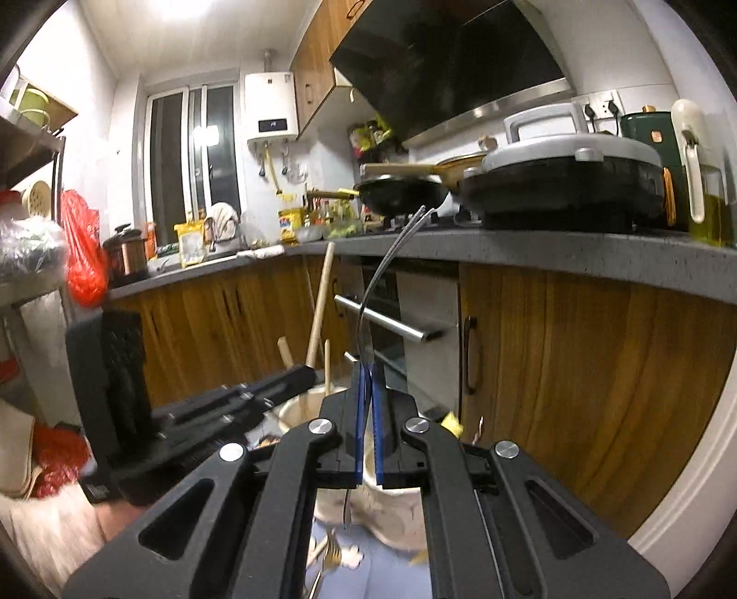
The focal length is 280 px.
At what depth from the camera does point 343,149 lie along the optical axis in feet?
5.470

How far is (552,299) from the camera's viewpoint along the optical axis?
29.8cm

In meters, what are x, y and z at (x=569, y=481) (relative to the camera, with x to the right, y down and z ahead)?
(0.309, 0.271, 0.280)

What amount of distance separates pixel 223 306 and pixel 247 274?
19.7 cm

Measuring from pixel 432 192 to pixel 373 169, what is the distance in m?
0.442

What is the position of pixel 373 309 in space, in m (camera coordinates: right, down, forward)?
(0.024, 0.019, 0.790)

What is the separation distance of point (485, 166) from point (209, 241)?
5.638 ft

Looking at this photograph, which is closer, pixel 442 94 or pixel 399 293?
pixel 399 293

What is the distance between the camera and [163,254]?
1.519 metres

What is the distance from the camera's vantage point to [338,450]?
7.4 cm

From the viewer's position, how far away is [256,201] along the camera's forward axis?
5.632 ft

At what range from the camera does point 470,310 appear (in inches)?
17.54

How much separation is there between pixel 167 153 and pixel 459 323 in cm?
219.4

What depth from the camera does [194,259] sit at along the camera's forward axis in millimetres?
1554

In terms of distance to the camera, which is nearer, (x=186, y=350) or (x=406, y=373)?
(x=406, y=373)

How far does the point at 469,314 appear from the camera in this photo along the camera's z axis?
0.450 meters

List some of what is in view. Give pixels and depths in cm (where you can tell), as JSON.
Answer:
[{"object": "silver fork", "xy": [375, 275]}, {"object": "gold fork", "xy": [330, 557]}, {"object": "counter", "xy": [552, 251], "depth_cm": 25.8}, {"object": "ceramic holder", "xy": [295, 409], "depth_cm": 27.1}]

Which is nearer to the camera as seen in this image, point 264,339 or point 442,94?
point 442,94
